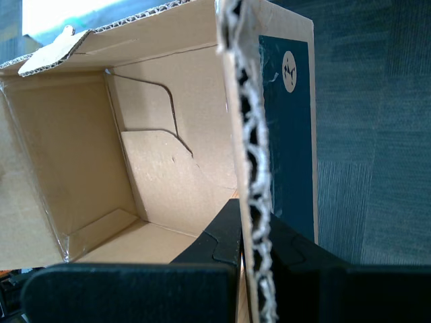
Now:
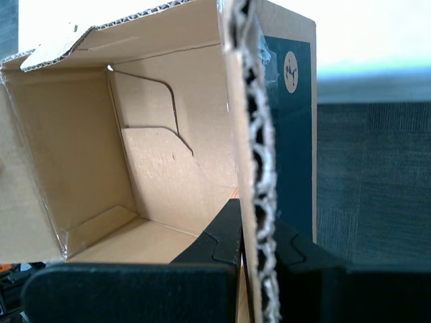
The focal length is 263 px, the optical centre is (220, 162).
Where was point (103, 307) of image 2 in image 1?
on the gripper
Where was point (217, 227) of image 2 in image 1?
on the gripper
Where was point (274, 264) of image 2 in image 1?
on the gripper
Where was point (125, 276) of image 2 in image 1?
on the gripper
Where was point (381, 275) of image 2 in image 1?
on the gripper
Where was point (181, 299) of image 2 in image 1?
on the gripper
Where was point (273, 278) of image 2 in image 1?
on the gripper
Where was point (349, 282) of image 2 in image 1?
on the gripper
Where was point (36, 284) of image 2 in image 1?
on the gripper
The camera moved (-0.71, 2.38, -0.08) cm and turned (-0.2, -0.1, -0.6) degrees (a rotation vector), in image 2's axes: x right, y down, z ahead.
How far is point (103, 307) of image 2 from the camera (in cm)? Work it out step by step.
Same point in image 1: it moves with the camera, so can't triangulate
Depth ≈ 3.7 cm
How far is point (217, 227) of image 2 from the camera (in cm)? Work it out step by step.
Same point in image 1: it moves with the camera, so can't triangulate
Depth ≈ 7.8 cm
